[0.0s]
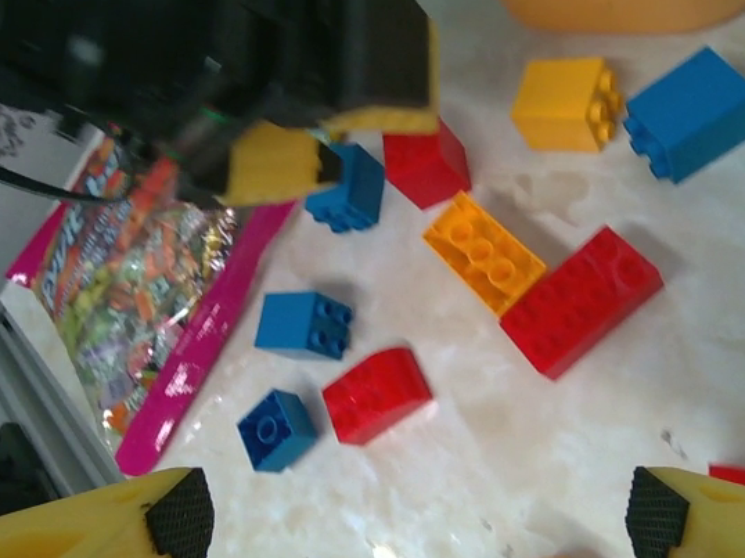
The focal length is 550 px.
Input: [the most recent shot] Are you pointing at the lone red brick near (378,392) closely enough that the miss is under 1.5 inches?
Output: Nope
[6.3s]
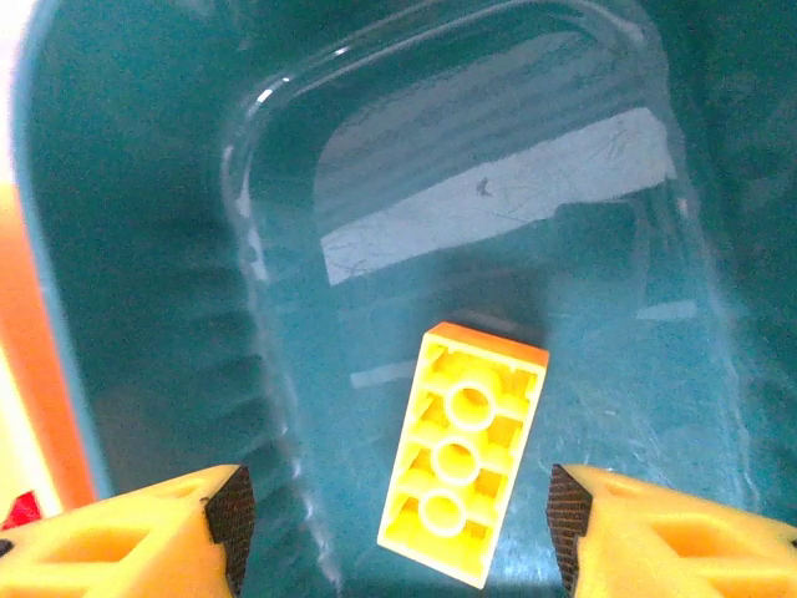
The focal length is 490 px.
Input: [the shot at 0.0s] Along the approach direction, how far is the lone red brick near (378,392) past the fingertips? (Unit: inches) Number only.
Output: 5.8
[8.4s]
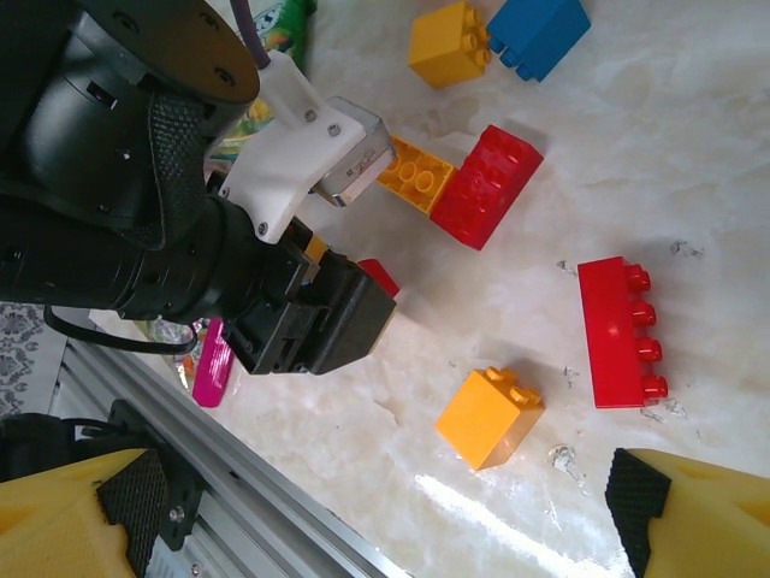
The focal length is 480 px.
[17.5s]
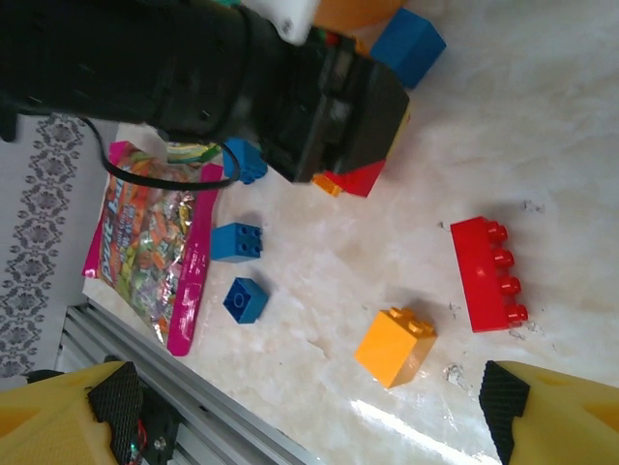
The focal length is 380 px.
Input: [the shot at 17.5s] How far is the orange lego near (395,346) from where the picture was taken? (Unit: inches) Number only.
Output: 9.3
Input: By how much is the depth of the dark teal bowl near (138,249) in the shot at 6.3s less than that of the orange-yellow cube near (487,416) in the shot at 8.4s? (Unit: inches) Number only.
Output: 3.5
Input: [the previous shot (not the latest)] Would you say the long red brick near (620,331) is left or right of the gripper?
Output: right
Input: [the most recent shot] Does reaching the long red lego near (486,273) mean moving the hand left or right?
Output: right
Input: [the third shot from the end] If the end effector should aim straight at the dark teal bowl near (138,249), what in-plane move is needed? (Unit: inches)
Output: left: 2.9, up: 1.0
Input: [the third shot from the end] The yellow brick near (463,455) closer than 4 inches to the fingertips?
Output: Yep
